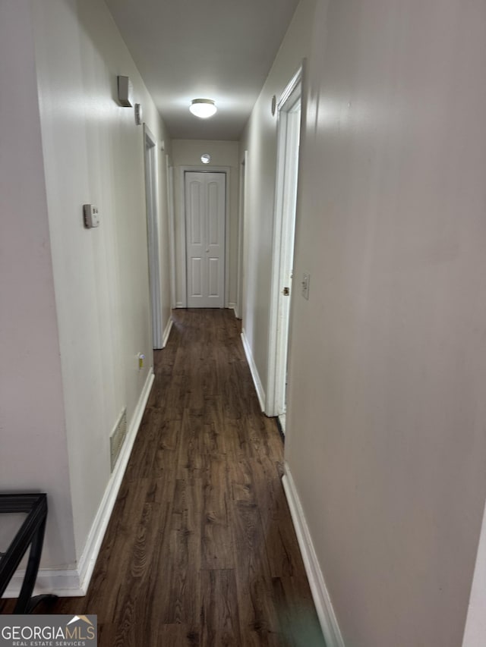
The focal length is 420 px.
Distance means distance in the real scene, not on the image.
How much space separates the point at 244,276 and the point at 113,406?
281 centimetres

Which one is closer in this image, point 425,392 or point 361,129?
point 425,392

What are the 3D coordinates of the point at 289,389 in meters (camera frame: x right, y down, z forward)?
(0.25, 0.36, 2.29)

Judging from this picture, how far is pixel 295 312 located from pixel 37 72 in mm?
1431

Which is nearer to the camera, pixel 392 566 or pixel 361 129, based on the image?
pixel 392 566

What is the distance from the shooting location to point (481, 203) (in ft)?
2.17

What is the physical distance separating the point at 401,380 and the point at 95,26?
78.6 inches

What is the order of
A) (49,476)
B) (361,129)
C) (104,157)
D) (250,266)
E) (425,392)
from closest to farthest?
(425,392)
(361,129)
(49,476)
(104,157)
(250,266)

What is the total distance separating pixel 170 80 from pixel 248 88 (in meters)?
0.61

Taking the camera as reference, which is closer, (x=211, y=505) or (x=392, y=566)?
(x=392, y=566)

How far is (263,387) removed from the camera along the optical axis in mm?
3309

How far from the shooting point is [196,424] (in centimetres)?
297

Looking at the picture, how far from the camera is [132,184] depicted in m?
2.79

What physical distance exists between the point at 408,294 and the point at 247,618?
1.36 meters

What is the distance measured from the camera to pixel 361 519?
1162 mm

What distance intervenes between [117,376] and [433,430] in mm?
1840

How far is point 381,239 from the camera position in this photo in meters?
1.05

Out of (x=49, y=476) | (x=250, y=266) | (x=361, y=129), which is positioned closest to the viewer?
(x=361, y=129)

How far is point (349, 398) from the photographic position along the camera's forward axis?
1.28 m

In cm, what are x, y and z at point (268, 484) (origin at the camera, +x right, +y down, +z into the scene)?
(14, 89, 233)

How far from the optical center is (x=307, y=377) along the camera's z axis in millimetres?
1863

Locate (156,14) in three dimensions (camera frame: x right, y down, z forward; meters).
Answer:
(-0.44, -1.56, 2.14)

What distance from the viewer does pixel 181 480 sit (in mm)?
2348
